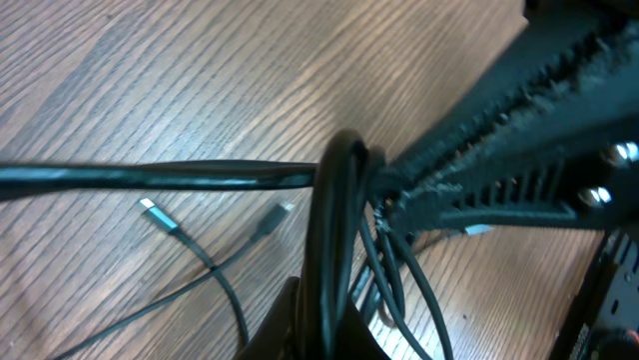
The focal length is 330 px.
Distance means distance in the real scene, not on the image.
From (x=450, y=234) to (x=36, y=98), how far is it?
34.5cm

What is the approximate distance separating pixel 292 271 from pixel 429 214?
6.85 inches

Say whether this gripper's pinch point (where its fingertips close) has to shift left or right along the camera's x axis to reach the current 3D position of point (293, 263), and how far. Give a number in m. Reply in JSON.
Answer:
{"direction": "left", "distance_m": 0.021}

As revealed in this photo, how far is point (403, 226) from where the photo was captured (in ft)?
0.35

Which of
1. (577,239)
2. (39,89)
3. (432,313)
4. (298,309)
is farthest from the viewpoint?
(577,239)

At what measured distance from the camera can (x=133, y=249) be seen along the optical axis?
0.739 ft

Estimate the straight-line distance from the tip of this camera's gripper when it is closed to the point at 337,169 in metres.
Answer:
0.04

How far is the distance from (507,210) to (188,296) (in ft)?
0.70

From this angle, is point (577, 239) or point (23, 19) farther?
point (577, 239)

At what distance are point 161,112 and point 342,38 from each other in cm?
16.8

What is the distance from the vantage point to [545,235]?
1.113 ft

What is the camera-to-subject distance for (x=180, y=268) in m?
0.23

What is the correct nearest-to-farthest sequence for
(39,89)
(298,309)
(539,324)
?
(298,309)
(39,89)
(539,324)

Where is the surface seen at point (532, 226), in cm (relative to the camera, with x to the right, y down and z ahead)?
(7.4, 1.6, 11.2)

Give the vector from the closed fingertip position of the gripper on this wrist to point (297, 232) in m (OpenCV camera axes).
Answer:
(-0.018, 0.008, 0.166)

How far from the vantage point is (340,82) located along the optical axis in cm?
28.8

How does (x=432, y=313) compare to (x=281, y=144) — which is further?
(x=432, y=313)

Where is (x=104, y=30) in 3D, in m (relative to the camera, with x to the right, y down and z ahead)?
(-0.159, -0.110, 0.236)

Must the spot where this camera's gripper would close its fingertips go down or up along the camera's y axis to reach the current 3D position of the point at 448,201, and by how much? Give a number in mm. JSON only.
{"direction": "up", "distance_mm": 27}

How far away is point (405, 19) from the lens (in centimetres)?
31.8

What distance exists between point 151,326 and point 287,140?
0.549 feet

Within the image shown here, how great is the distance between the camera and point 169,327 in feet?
0.74

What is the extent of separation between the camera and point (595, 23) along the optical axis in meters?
0.09

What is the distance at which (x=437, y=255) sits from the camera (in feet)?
0.98

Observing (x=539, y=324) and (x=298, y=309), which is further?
(x=539, y=324)

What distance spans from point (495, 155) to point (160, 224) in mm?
221

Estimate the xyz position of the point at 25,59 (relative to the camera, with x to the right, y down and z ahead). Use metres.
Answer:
(-0.201, -0.082, 0.219)
